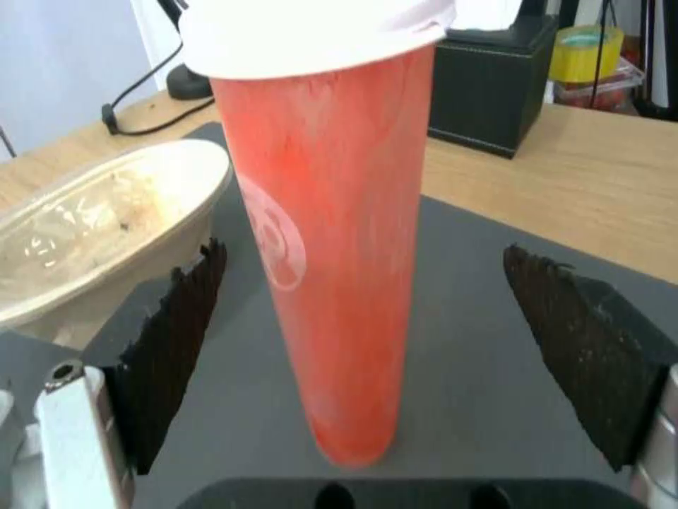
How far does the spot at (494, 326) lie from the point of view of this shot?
Roughly 0.246 m from the viewpoint.
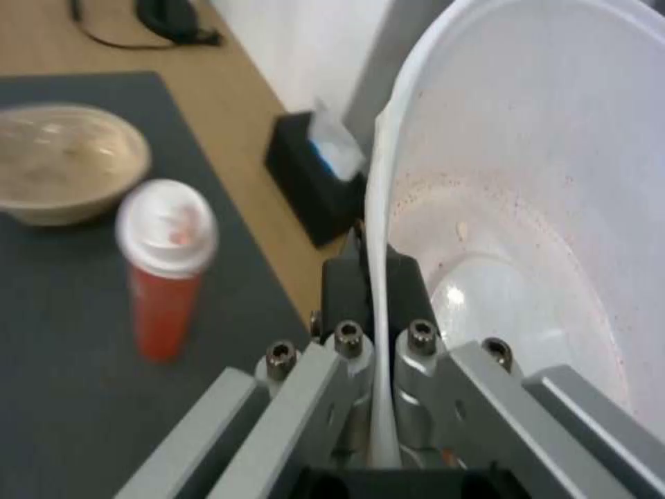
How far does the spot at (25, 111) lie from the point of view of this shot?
Roughly 0.454 m from the viewpoint.
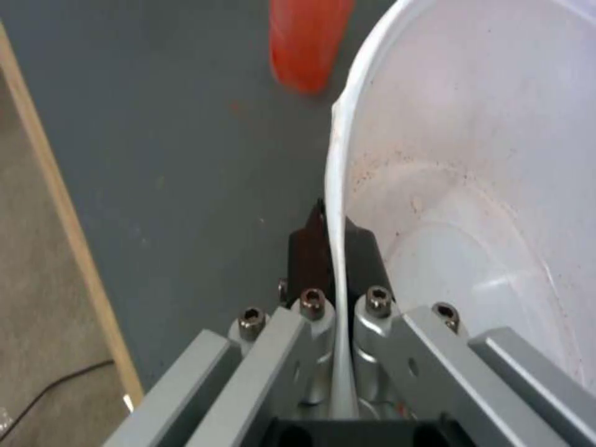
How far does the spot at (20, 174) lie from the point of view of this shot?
Roughly 0.925 m from the viewpoint.
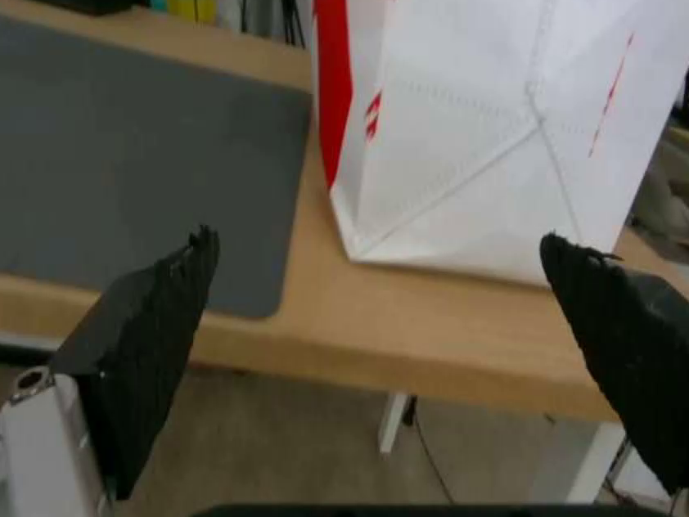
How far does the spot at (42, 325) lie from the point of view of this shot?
Roughly 0.196 m from the viewpoint.
